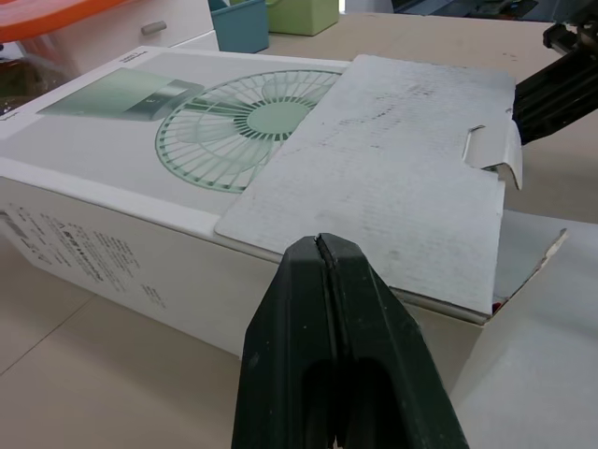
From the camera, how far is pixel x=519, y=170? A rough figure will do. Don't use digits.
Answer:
fourteen centimetres
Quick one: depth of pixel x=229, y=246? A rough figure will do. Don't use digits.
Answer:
twelve centimetres
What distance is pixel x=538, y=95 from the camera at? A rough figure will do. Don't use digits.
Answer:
nineteen centimetres
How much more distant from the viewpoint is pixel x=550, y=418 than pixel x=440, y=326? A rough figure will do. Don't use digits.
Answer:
four centimetres
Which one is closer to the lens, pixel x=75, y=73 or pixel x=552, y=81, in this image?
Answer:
pixel x=552, y=81
